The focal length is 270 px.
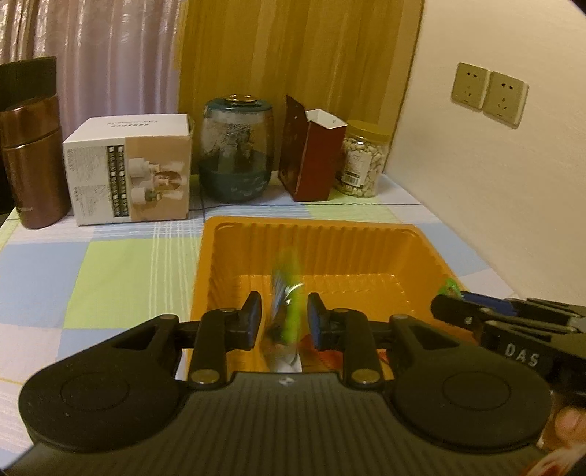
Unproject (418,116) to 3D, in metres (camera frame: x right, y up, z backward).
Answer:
(0.313, 0.273, -0.553)

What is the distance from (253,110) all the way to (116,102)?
1104 millimetres

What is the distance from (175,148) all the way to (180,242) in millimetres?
127

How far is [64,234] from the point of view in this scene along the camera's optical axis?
12.26 inches

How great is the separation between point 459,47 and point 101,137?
67.6 cm

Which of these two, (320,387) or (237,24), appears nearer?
(320,387)

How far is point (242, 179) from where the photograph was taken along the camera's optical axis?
0.414 meters

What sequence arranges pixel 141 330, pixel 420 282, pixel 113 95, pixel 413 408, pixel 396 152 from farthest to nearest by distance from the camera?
pixel 113 95
pixel 396 152
pixel 420 282
pixel 141 330
pixel 413 408

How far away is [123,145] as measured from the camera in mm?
300

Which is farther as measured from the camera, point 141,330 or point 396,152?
point 396,152

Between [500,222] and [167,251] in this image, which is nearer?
[167,251]

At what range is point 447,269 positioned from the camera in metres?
0.279

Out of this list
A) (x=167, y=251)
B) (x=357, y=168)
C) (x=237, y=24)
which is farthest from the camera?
(x=357, y=168)

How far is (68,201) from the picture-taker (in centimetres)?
34.9

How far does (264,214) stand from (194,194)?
13.4 centimetres

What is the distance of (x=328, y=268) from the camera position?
33.9 centimetres

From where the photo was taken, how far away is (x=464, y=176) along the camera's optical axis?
18.23 inches

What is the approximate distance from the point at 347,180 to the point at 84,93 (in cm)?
128.1

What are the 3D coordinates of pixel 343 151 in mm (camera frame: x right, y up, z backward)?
(113, 159, -515)

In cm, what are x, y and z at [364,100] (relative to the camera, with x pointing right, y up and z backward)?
(17.9, 29.9, -55.2)

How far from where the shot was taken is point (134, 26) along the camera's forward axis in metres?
0.823

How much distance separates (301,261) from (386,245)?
0.379 feet

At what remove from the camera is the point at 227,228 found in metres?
0.297
